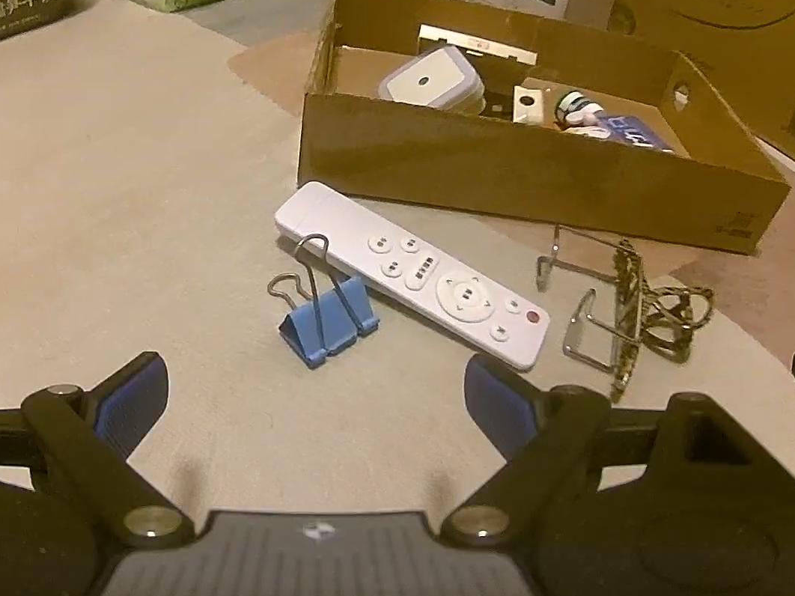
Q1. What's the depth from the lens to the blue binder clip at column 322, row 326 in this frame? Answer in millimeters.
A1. 238

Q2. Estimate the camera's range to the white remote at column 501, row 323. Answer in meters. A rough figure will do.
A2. 0.25

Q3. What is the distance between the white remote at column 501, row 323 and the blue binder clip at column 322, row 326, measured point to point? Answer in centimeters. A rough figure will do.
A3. 9

